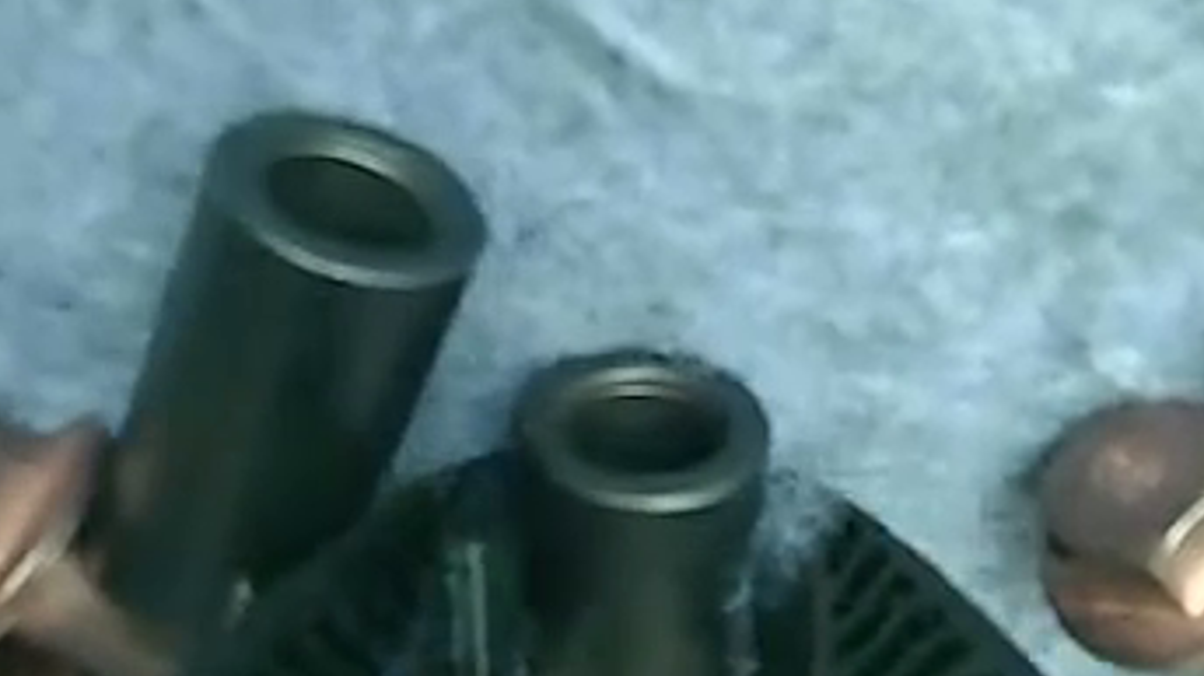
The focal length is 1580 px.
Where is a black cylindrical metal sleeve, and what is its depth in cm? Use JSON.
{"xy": [638, 443], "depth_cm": 11.2}
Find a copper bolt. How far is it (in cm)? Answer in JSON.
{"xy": [1174, 509], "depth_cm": 10.7}
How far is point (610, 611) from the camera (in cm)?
10.8
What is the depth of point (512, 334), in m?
0.114
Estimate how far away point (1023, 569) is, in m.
0.126
